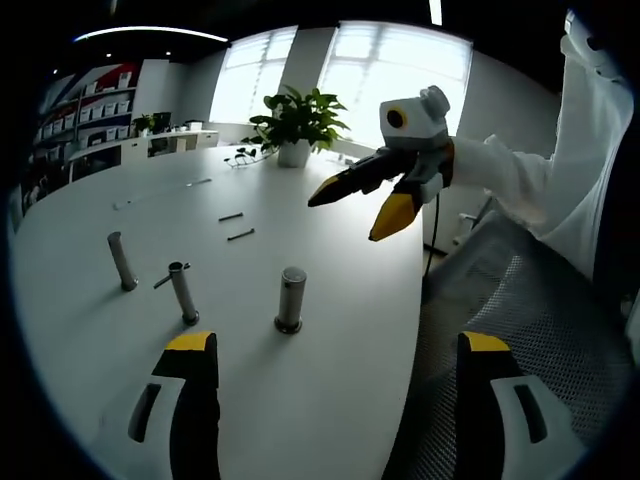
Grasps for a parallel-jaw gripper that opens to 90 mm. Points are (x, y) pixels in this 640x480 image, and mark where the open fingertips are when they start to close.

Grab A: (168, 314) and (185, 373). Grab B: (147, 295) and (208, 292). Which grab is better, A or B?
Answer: B

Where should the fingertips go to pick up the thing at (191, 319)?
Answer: [[159, 319], [202, 271]]

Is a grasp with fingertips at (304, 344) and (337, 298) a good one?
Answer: No

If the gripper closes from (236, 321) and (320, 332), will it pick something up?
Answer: No

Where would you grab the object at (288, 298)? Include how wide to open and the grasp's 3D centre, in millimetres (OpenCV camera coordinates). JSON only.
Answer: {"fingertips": [[271, 294], [310, 307]], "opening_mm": 37, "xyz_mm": [-37, 49, 177]}

